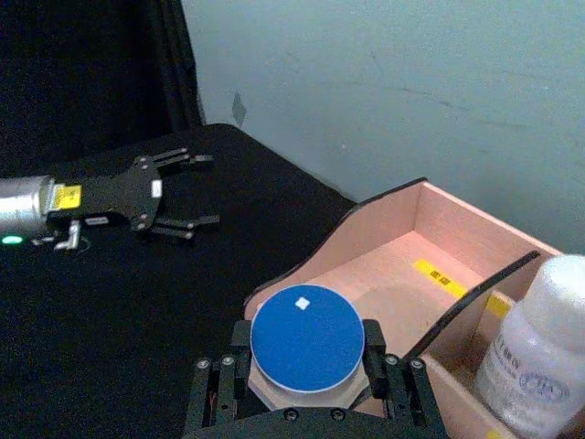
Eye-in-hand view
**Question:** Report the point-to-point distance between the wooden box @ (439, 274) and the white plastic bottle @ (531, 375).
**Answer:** approx. 142mm

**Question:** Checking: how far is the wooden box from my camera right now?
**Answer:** approx. 300mm

